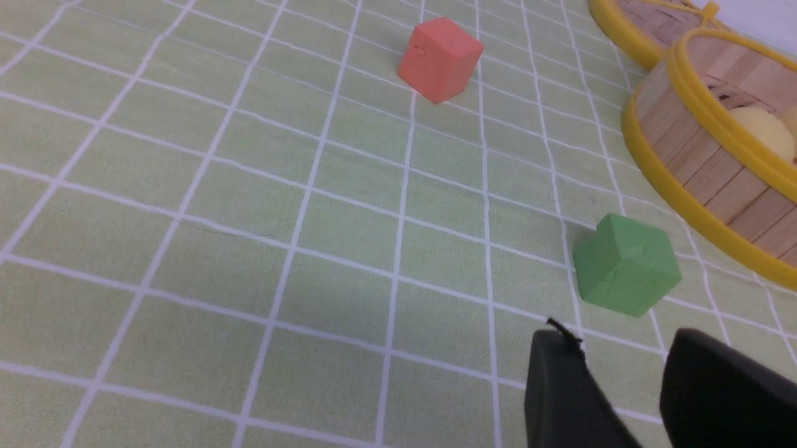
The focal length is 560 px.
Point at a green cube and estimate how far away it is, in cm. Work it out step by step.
Position in the image: (625, 262)
Edges: (574, 249), (678, 283)
Apparent span = √((678 − 574)² + (283 − 249)²) = 109 px
Physical span ≈ 5.4 cm
Depth = focal length × physical span / apparent span = 560 × 5.4 / 109 = 27.7 cm
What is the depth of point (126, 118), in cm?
26.1
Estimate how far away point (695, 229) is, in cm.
37.6
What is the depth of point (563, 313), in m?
0.28
